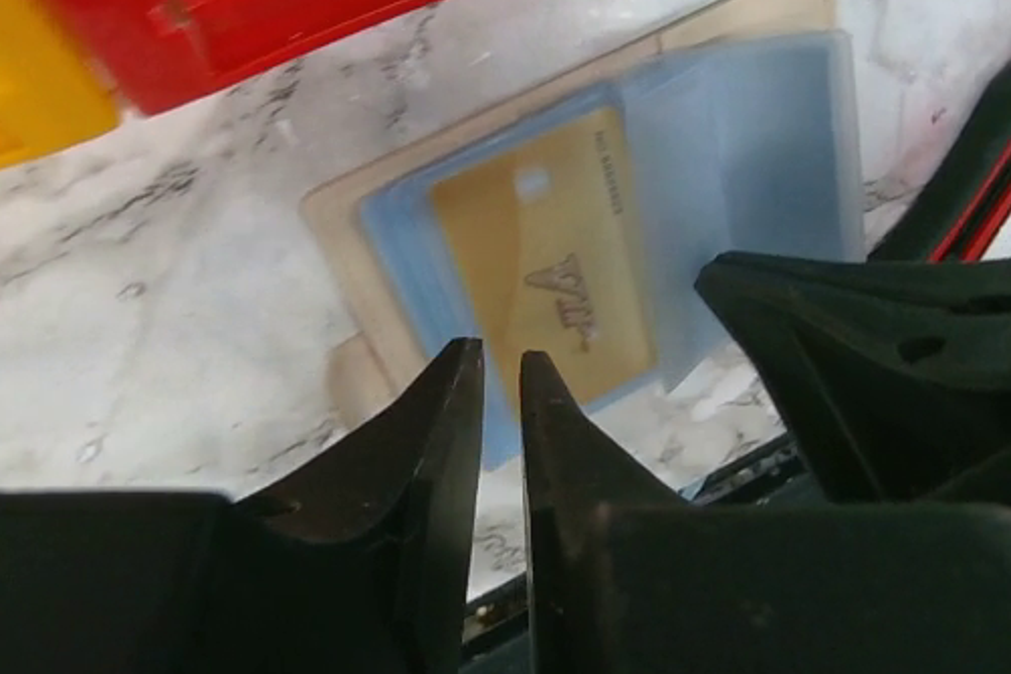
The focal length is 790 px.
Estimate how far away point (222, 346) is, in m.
0.196
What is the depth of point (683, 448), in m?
0.285
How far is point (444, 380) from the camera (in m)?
0.121
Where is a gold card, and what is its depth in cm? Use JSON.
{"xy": [537, 220], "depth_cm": 20.9}
